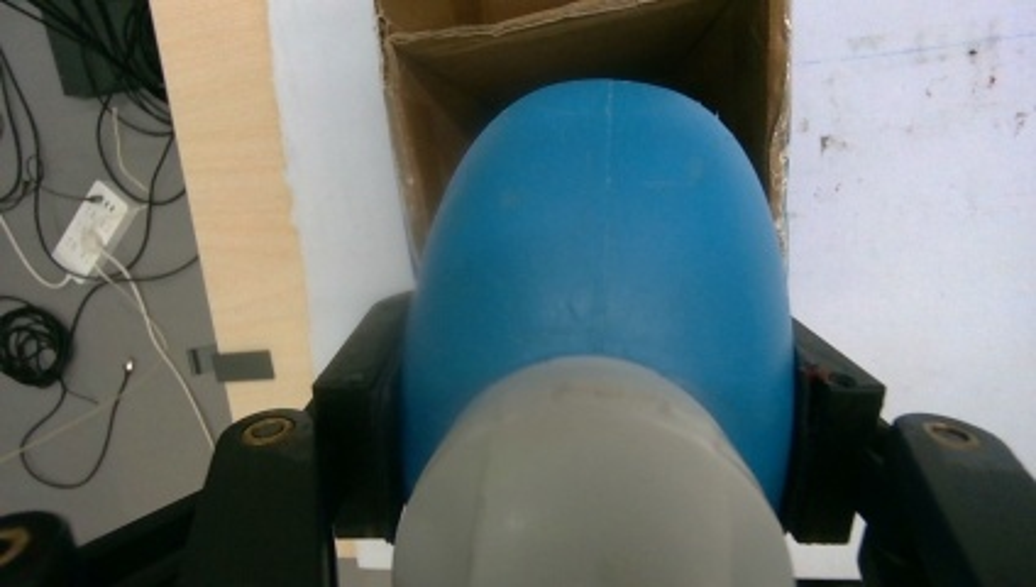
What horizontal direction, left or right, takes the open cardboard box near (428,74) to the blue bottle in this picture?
Right
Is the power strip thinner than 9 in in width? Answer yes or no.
Yes
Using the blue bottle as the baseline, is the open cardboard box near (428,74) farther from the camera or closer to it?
Farther
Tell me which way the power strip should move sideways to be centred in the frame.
Right
